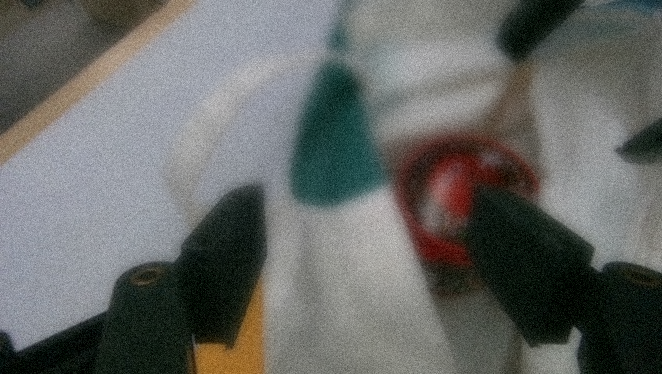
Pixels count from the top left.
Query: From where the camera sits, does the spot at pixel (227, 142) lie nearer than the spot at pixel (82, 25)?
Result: Yes
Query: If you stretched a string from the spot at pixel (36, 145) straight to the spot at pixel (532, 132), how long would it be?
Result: Close to 435 mm.
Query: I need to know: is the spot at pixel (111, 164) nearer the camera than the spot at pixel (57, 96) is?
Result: Yes
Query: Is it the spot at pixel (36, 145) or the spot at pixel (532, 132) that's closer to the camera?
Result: The closer one is the spot at pixel (532, 132).
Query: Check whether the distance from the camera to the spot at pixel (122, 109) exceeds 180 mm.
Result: Yes
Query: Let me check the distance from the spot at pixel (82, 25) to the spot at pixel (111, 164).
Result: About 1829 mm, straight-line.
